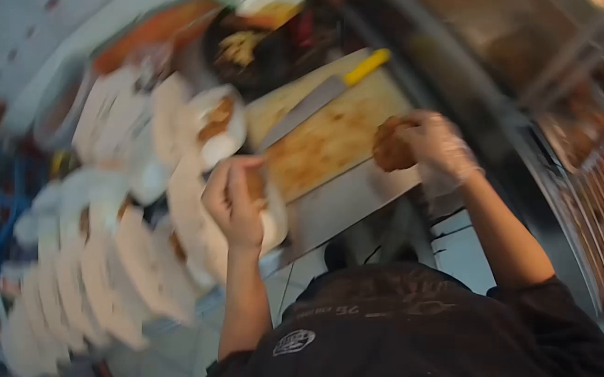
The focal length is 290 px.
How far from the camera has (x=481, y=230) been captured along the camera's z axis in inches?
12.45

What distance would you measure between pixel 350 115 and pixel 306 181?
0.169 m

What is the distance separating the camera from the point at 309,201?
56.3 centimetres

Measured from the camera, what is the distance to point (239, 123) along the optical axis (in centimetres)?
59.1

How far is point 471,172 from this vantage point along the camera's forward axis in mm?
309

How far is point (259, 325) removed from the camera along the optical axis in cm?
34.0

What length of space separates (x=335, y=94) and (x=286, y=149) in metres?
0.163

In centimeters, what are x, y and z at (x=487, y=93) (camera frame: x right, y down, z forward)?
(34.7, -17.8, 43.3)

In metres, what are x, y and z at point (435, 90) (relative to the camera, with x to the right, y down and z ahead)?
(0.294, -0.218, 0.557)

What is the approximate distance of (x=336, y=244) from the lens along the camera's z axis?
1.376 m

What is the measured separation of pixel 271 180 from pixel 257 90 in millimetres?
213

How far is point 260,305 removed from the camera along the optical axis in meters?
0.347

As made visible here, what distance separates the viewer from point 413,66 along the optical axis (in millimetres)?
582

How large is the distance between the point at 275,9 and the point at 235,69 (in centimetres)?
16.9

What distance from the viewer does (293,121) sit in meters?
0.604

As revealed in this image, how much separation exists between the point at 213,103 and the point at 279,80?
16.7cm

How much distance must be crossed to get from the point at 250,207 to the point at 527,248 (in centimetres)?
33.3

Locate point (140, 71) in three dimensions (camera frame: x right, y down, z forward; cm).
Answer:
(-41.4, -27.4, 58.3)
